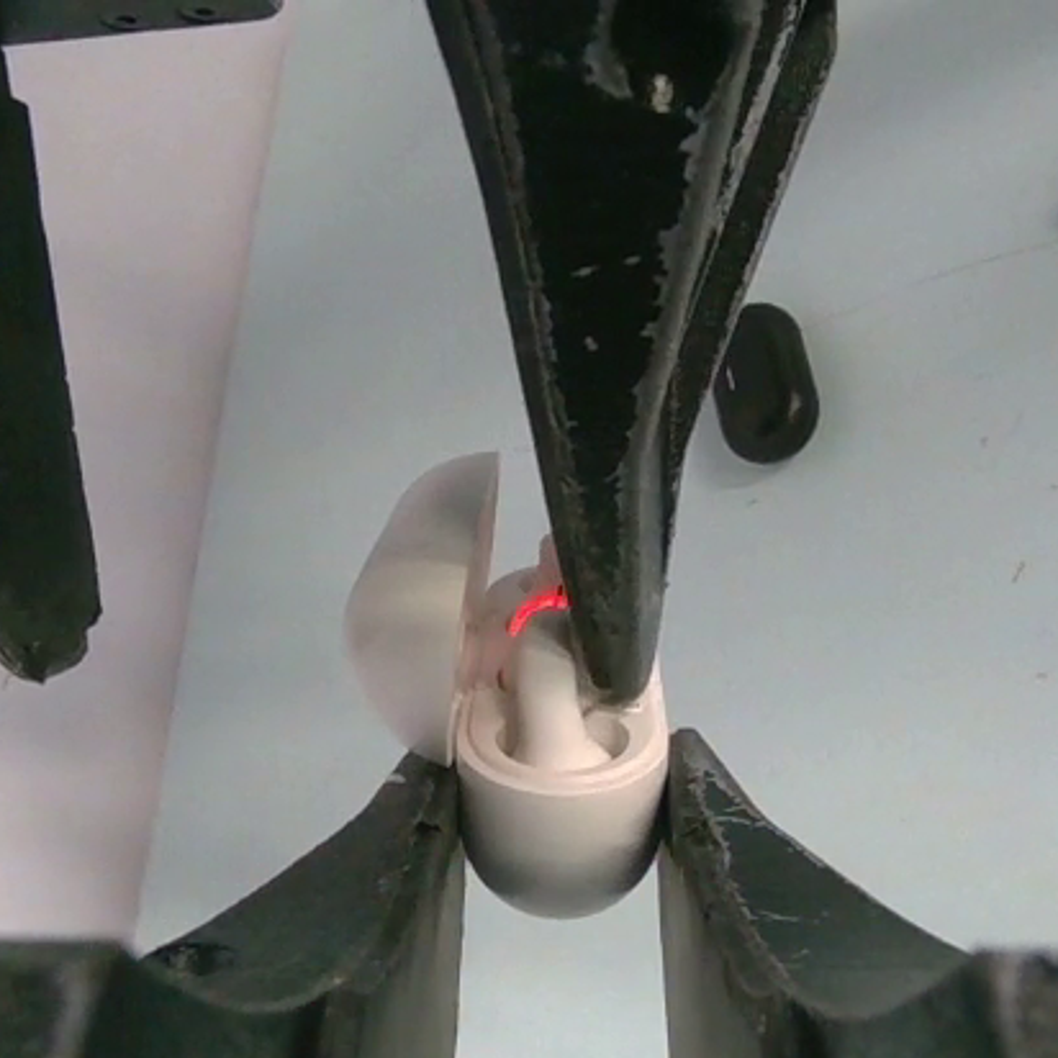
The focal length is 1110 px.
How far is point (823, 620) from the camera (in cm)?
40.6
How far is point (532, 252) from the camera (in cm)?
8.1
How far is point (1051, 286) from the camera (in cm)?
38.6
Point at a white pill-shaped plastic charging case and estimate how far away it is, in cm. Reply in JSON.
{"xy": [491, 707], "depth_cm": 12.5}
